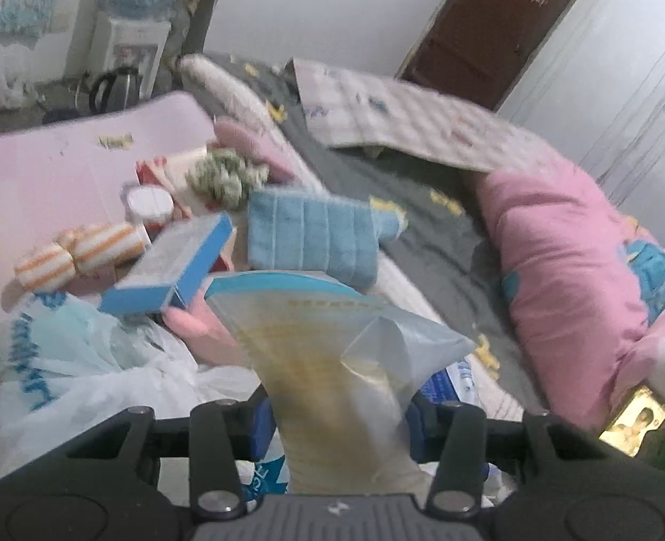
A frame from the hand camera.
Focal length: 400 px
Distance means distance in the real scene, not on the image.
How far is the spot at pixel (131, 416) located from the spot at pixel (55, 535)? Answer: 47 millimeters
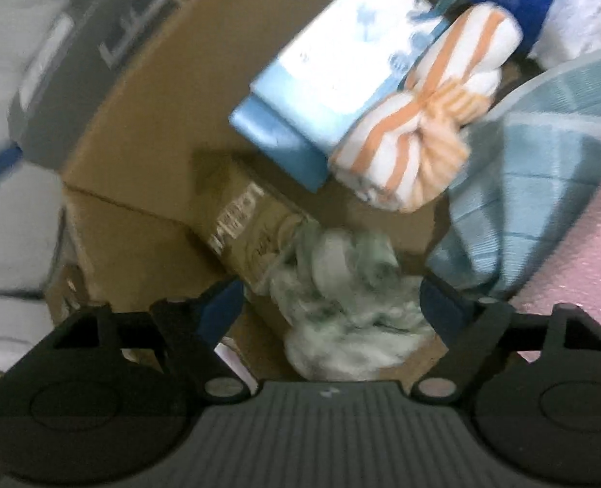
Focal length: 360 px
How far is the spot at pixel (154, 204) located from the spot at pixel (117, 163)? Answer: 47 millimeters
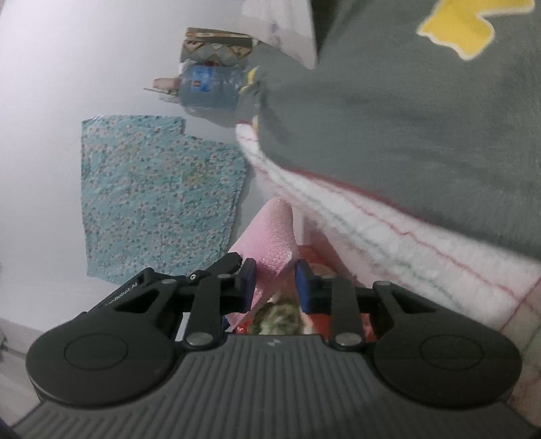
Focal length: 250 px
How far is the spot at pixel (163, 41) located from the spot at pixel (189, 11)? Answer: 348 millimeters
